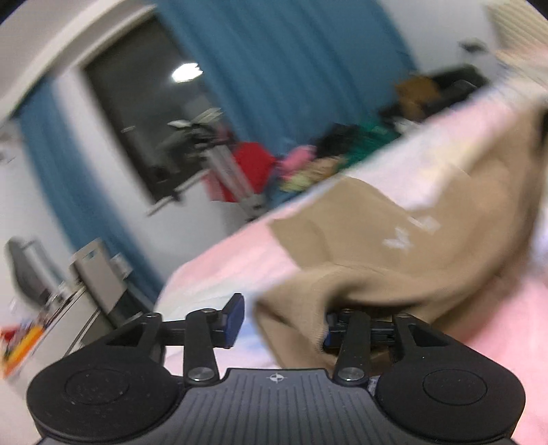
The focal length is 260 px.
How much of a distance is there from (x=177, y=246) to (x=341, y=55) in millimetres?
1814

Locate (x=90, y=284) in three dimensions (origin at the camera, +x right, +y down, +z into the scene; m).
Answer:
(-0.890, 0.225, 0.961)

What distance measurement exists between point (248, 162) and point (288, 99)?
59.7 centimetres

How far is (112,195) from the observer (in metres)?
1.562

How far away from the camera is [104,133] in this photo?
1.435 meters

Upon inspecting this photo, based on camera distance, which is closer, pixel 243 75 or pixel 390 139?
pixel 390 139

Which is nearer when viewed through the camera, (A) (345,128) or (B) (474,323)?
(B) (474,323)

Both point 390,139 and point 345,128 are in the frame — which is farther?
point 345,128

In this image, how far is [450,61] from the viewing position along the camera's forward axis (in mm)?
1180

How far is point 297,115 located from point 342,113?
33.3 cm

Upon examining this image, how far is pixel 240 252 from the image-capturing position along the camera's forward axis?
535mm

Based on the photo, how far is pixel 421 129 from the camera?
0.643 meters

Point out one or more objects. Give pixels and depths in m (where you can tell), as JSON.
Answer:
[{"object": "tan sweatshirt", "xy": [394, 240]}, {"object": "pastel bed", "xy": [240, 260], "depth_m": 0.498}]

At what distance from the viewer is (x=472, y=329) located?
143 mm

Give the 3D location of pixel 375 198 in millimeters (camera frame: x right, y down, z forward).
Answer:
(162, -65, 402)

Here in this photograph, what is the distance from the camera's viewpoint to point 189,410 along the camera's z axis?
0.046 meters

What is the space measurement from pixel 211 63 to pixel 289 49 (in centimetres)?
53.6

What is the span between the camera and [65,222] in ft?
4.661
